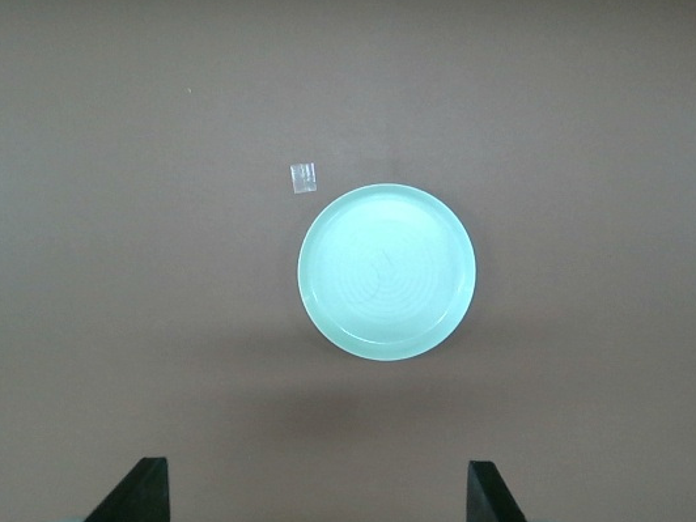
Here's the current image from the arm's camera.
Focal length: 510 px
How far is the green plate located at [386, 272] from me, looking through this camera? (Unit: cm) 54.1 cm.
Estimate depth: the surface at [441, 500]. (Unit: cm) 55.6 cm.
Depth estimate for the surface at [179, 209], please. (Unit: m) 0.544 m.
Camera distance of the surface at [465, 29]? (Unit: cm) 53.0 cm.
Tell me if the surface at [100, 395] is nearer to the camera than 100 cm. Yes.
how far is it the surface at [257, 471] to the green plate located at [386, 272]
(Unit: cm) 26.5 cm.
